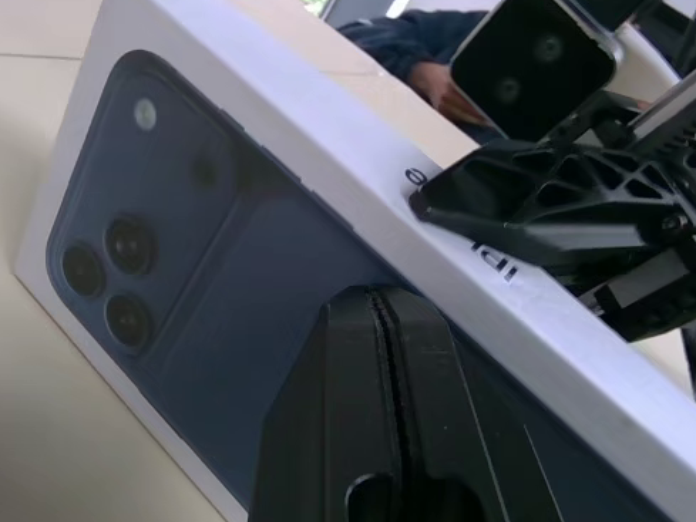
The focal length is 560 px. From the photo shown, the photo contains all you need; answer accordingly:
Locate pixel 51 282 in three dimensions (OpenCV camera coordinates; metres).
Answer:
(-0.082, 0.006, 0.150)

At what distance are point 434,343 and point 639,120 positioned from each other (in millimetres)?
112

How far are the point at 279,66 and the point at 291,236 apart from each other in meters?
0.039

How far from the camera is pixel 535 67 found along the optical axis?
0.565ft

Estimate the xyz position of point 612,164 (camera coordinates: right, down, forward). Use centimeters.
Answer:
(6.2, -2.3, 13.4)

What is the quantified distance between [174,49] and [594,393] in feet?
0.325

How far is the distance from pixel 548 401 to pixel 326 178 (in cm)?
5.4

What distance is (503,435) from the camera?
65 mm

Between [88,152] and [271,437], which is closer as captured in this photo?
[271,437]

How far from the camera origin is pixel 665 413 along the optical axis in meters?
0.097

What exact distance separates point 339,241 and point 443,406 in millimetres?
45

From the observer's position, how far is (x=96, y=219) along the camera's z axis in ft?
0.431

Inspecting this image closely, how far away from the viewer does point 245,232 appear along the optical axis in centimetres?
11.2

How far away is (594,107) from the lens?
16.1 cm

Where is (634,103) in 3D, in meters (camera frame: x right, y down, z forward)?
(0.080, -0.044, 0.159)

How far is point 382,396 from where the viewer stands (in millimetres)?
65

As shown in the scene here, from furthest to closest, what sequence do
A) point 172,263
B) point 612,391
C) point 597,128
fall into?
point 597,128 > point 172,263 > point 612,391

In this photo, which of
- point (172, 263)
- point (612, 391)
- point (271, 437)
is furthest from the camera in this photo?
point (172, 263)

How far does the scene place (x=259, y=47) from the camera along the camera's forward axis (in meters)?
0.120

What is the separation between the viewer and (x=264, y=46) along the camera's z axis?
123mm

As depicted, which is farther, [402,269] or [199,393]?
[199,393]

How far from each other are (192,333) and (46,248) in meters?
0.055

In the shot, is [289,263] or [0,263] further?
[0,263]
